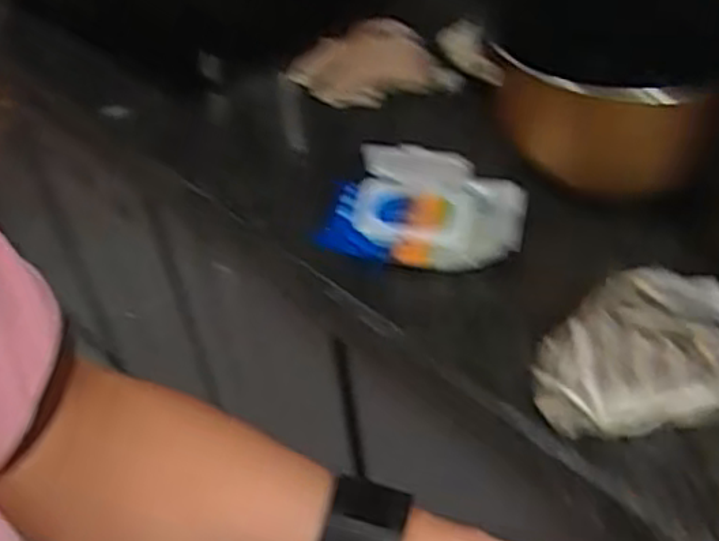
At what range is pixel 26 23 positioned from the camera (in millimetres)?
1249

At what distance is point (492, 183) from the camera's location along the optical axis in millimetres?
761

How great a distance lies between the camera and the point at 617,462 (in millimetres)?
575

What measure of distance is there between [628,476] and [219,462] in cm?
31.7

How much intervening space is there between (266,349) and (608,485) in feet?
1.524

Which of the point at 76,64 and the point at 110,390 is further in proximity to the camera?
the point at 76,64

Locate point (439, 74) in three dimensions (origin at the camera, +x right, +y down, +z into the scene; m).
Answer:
(0.092, -0.228, 0.960)

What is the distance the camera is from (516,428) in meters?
0.603

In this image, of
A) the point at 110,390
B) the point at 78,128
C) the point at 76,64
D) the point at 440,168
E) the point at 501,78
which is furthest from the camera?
the point at 76,64

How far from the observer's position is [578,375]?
600 mm

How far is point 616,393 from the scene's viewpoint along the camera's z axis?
0.590 metres

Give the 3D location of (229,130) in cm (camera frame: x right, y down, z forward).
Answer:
(-17.8, -19.3, 116.2)

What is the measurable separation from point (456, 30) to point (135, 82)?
485 mm

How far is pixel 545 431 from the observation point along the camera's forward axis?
60.0cm

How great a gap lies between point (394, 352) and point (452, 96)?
1.272 ft

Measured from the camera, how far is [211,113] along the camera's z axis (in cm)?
116.6

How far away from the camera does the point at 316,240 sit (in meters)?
0.762

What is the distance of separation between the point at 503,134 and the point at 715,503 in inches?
18.63

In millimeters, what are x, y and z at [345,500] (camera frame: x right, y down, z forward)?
(-6, 98, 370)

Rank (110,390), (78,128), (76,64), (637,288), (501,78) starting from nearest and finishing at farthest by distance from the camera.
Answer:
(110,390) < (637,288) < (501,78) < (78,128) < (76,64)

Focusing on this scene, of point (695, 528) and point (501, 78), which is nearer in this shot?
point (695, 528)

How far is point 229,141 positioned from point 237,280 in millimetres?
324

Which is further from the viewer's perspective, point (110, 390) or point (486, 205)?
point (486, 205)
